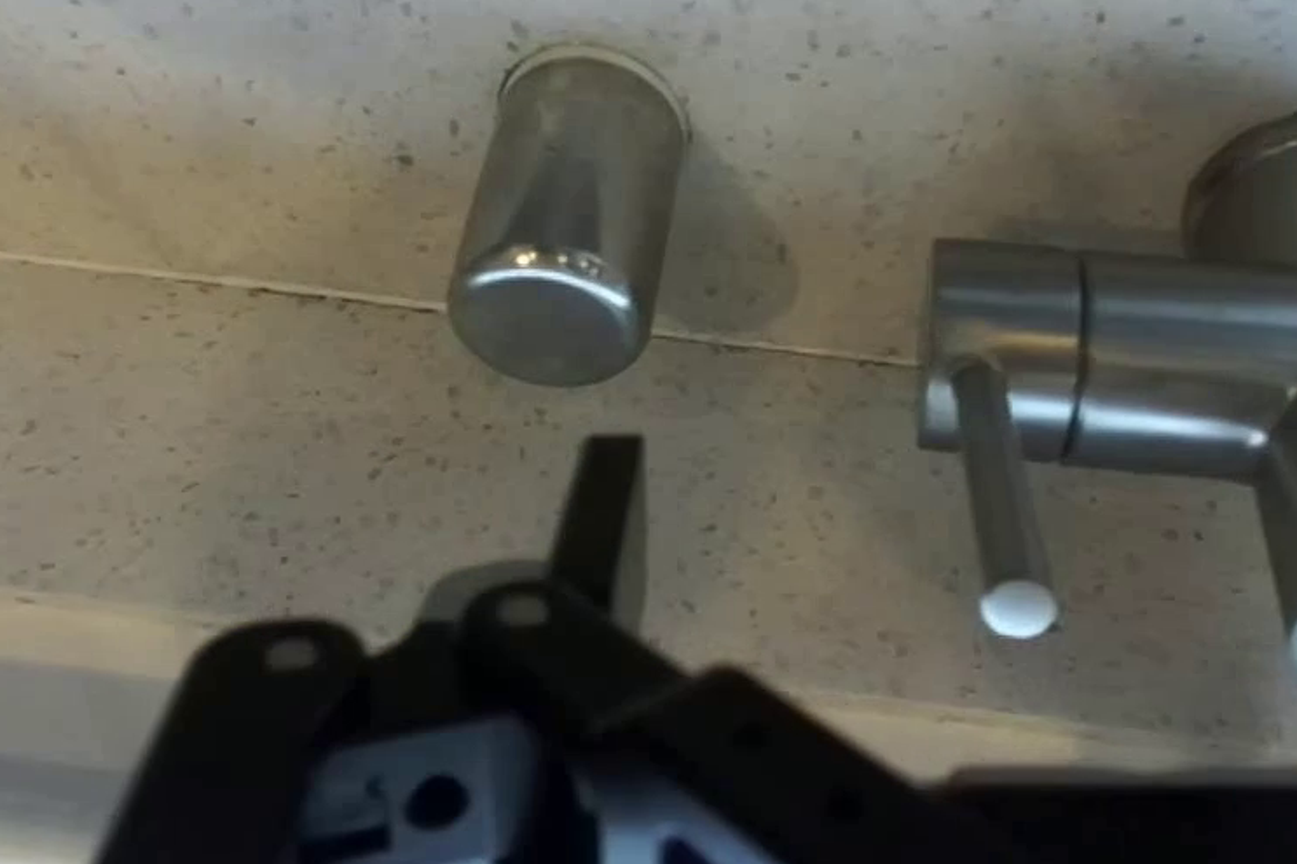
- Work out how long the short metal cylinder is. (Unit: cm) Number only.
= 7.7
- What's the minimum gripper opening that fits around the short metal cylinder (cm)? Number only.
= 4.1
- The lever or the short metal cylinder, farther from camera?
= short metal cylinder
